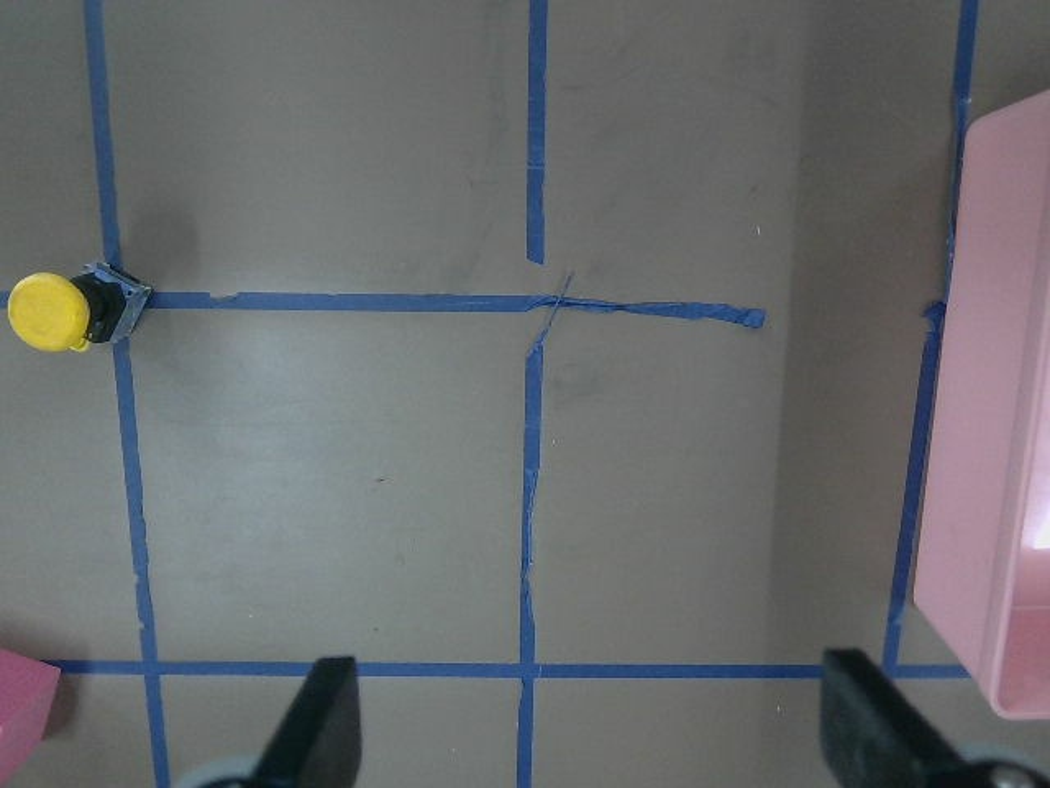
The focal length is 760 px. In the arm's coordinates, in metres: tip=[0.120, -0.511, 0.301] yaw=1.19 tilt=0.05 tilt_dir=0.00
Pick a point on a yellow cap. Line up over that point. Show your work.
Yellow cap: at (50, 312)
Where the gripper would land: (543, 420)
Error right in the image ~ -0.240 m
Error up in the image ~ 0.073 m
Image right, in the arm's axes = (cos(yaw), sin(yaw)) = (cos(1.19), sin(1.19)) = (0.372, 0.928)
Image up, in the arm's axes = (-sin(yaw), cos(yaw)) = (-0.928, 0.372)
Move = error right * image right + error up * image up = -0.240 * (0.372, 0.928) + 0.073 * (-0.928, 0.372) = (-0.157, -0.196) m
Goal = tip + move = (0.120, -0.511) + (-0.157, -0.196) = (-0.037, -0.707) m
Distance to move = sqrt((-0.157)**2 + (-0.196)**2) = 0.251 m
Lined up before moving (within 0.02 m)? 0.251 >= 0.02, so no
